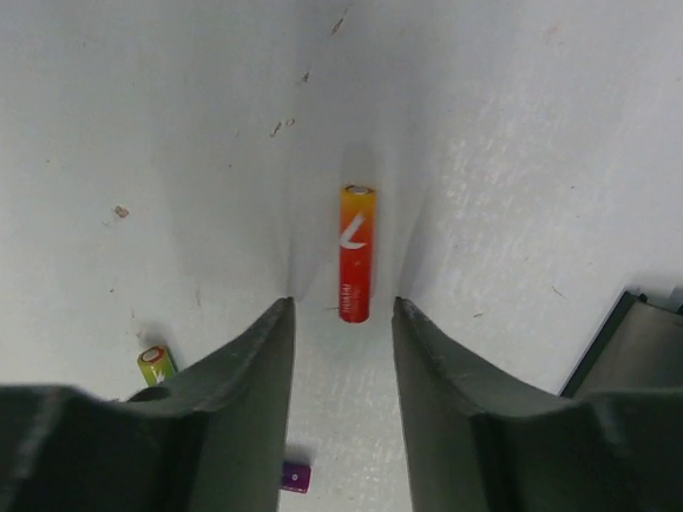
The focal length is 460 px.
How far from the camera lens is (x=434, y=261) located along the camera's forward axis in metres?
0.145

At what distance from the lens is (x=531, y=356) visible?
160 mm

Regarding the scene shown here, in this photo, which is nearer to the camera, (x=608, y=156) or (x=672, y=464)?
(x=672, y=464)

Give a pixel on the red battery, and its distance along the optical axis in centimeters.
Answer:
[356,254], 13.5 centimeters

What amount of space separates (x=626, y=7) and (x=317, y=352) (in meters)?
0.134

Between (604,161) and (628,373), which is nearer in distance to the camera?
(604,161)

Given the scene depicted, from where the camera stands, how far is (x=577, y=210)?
13.5 cm

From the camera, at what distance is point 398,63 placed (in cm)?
12.0

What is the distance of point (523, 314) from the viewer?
152 millimetres

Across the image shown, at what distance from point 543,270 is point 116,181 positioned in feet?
0.441

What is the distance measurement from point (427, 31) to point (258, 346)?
0.288ft

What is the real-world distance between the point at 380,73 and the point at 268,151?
0.124 feet

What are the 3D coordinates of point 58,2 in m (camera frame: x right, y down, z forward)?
(-0.072, -0.065, 0.118)

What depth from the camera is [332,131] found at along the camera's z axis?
0.129 m

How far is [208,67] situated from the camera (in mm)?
123

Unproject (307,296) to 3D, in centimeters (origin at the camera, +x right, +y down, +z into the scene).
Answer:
(-1.1, 1.3, 15.4)

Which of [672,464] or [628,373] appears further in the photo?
[628,373]

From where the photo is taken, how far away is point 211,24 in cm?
11.8
